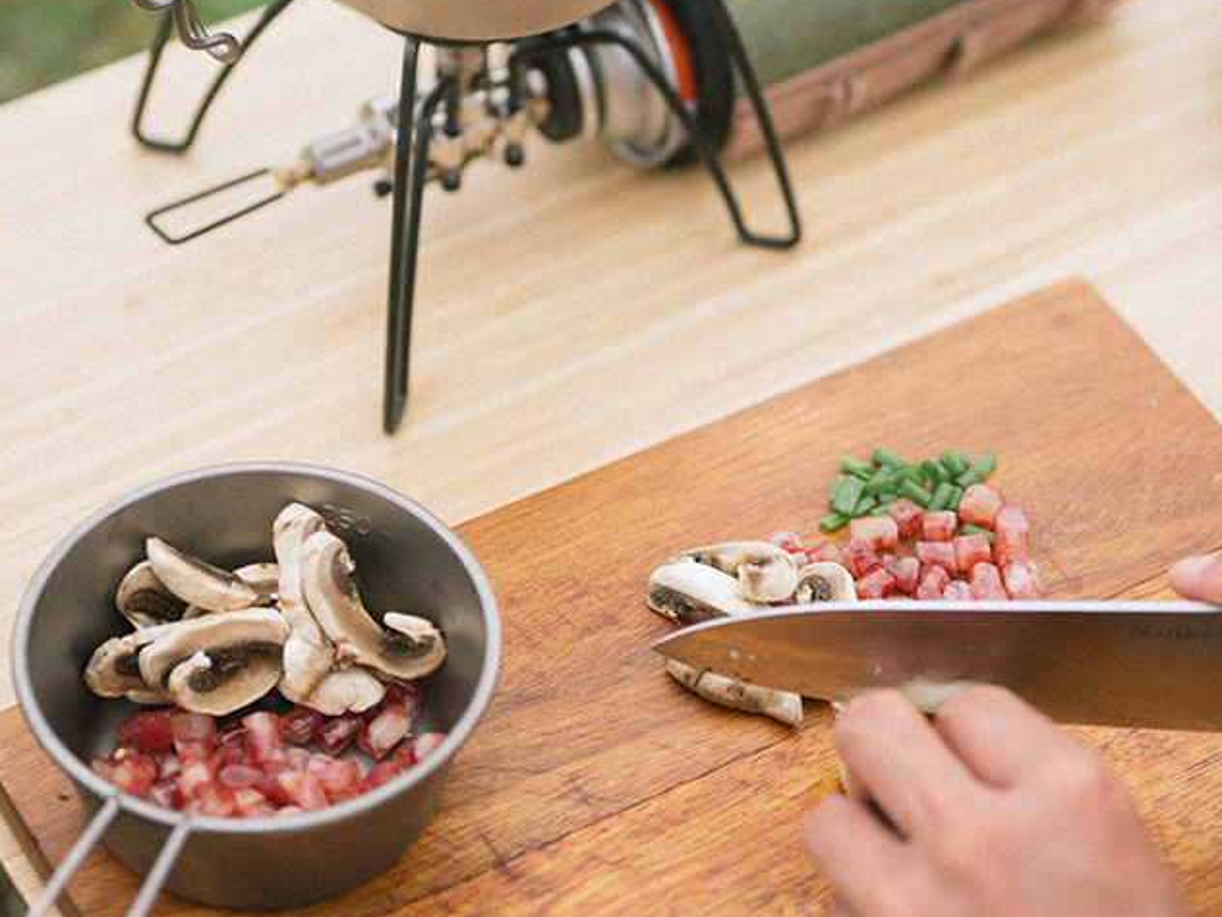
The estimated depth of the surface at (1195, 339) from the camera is 80.5 cm.
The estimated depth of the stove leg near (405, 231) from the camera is 75.9 cm.
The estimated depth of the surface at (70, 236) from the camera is 84.4 cm.
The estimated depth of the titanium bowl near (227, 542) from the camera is 70.0 cm.
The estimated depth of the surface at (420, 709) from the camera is 70.1 cm.
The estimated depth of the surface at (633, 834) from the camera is 68.9 cm.
